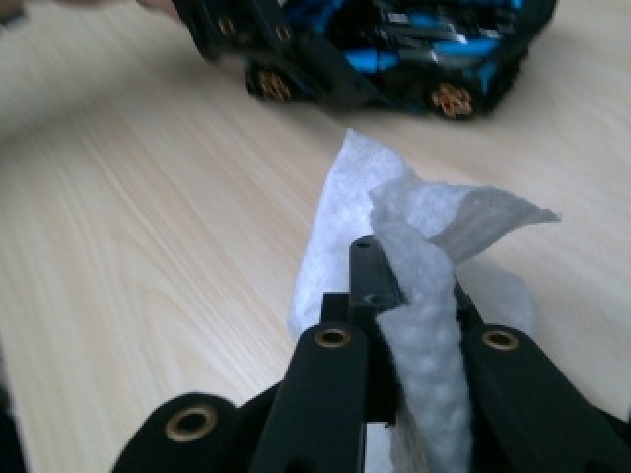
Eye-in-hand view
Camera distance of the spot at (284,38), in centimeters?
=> Approximately 16.9 cm.
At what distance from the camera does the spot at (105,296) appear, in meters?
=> Approximately 0.200 m.
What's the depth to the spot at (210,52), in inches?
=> Approximately 7.1 in.
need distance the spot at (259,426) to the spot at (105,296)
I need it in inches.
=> Approximately 6.4 in.
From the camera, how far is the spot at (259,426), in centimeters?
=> Approximately 6.3 cm.
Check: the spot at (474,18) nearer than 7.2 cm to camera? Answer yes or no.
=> No.
